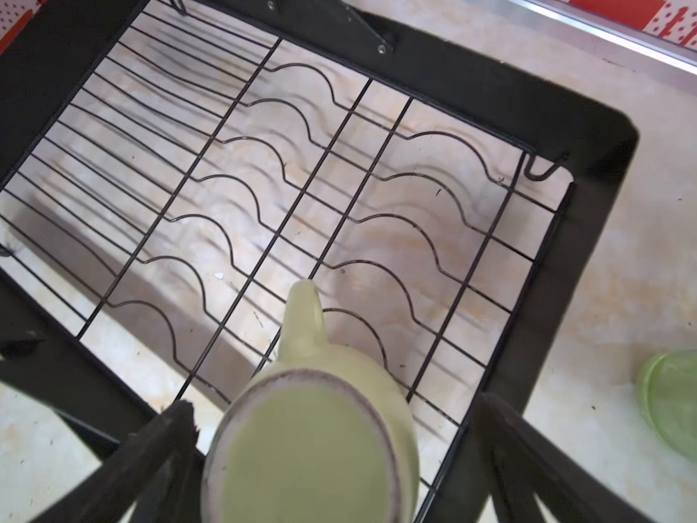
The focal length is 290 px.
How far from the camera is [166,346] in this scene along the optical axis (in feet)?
0.712

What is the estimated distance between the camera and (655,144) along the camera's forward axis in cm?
23.7

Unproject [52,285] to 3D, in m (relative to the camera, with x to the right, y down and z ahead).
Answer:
(-0.254, 0.019, 0.236)

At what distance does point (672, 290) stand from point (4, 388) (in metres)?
0.508

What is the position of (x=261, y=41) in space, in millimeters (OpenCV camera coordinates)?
(-78, -181, 252)

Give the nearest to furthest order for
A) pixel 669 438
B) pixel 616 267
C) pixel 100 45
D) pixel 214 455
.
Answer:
pixel 214 455 < pixel 669 438 < pixel 616 267 < pixel 100 45

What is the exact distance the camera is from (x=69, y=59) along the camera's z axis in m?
0.246

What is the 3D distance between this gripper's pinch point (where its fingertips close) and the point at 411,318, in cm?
12.6

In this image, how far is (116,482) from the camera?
62 millimetres

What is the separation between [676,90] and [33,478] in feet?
1.876

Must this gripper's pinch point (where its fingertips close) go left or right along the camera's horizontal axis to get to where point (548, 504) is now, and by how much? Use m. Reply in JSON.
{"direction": "right", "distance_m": 0.050}

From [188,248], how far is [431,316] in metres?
0.193

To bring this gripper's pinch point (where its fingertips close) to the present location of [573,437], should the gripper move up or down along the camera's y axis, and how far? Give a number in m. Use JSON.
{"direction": "down", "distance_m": 0.058}

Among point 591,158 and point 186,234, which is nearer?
point 591,158

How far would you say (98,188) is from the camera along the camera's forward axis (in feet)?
0.806

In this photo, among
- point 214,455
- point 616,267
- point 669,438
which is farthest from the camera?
point 616,267

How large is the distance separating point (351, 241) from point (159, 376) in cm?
17.4

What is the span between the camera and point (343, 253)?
21.5 centimetres

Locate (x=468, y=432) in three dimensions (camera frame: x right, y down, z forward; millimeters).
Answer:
(78, 104, 198)

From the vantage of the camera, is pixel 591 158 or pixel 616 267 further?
pixel 616 267

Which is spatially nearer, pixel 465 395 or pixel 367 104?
pixel 465 395

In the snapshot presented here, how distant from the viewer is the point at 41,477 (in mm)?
207

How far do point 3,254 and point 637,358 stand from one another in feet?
1.670

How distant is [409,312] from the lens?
211 millimetres

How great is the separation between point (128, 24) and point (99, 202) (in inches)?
6.85

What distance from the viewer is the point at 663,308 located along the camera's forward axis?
0.701 ft

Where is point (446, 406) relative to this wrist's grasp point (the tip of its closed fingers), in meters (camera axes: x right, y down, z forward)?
(0.072, 0.043, 0.111)
